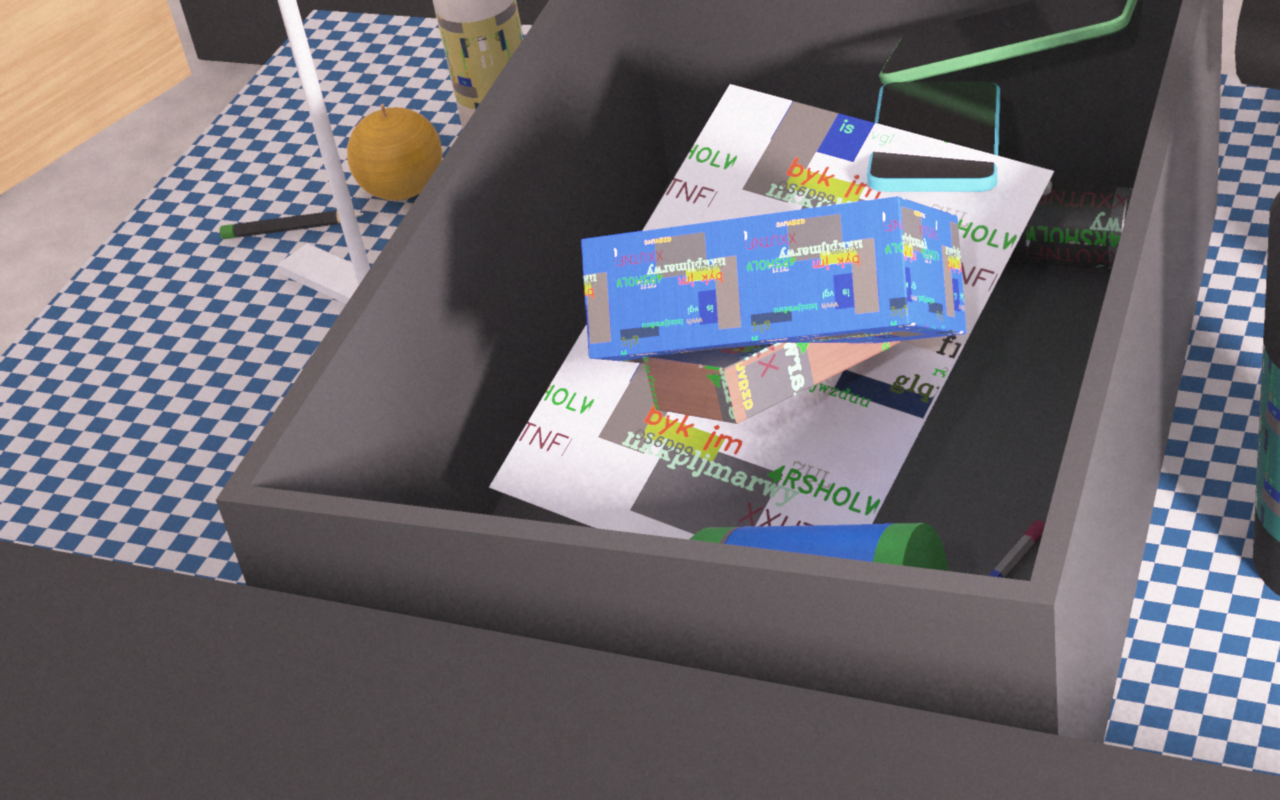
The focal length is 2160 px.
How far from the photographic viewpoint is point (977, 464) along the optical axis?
4.254 ft

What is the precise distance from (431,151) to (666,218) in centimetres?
36.8

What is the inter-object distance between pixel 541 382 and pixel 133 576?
469 mm

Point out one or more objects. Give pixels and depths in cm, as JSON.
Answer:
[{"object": "phone", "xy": [940, 121], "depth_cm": 128.8}, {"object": "pencil", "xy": [280, 224], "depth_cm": 159.9}]

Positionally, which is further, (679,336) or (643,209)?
(643,209)

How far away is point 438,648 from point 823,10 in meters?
0.697

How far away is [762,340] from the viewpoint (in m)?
1.059

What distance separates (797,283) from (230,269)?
650 millimetres

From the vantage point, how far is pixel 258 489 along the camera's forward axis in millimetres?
1035

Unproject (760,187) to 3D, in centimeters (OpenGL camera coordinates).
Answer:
(7.0, 12.4, -126.3)

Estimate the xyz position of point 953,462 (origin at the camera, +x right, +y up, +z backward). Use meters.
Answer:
(0.189, -0.038, -1.301)

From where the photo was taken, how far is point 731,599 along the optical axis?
0.963 m

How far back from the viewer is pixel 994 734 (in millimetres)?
809

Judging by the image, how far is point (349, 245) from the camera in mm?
1488

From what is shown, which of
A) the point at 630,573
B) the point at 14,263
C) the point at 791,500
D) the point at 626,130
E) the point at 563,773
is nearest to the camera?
the point at 563,773

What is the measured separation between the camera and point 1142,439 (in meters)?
1.162

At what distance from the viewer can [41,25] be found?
1229 mm

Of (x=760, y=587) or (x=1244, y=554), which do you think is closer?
(x=760, y=587)
